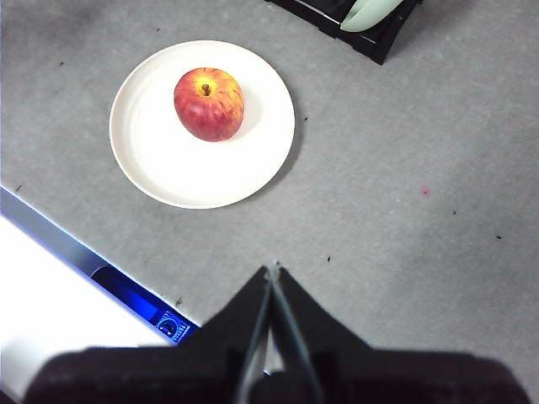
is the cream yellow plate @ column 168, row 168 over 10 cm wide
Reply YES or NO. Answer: YES
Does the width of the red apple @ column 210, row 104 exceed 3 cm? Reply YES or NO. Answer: YES
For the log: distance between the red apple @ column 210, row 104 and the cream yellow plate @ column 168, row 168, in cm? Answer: roughly 9.5 cm
